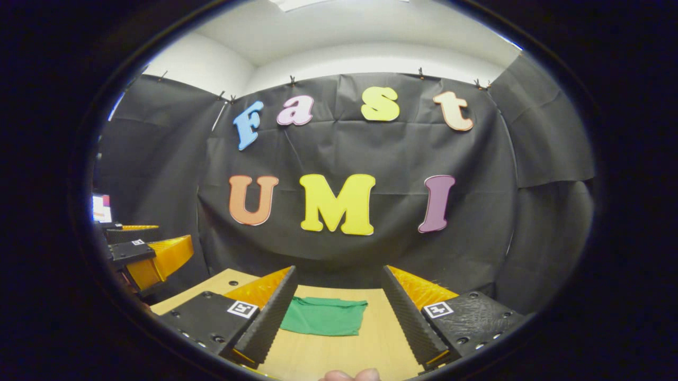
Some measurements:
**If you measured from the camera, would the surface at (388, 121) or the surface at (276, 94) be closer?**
the surface at (388, 121)

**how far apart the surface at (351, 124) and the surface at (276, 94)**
59.8 cm

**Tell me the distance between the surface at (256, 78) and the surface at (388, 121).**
173.9 cm

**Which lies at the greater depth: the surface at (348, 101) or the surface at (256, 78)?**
the surface at (256, 78)

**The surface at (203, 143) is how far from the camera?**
79.9 cm

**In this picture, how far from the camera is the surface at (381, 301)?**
62.7 cm

